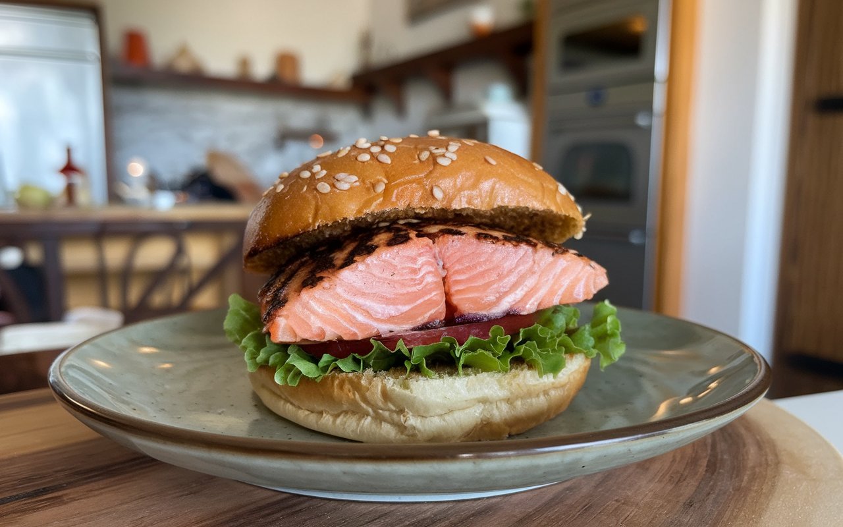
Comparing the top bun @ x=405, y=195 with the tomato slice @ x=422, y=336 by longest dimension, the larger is the top bun.
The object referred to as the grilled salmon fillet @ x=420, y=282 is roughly 115mm long.
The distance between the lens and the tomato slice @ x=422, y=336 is 259mm.
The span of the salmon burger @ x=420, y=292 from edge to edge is 128mm.
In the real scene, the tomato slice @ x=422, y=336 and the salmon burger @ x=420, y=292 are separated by 15mm, point to point.
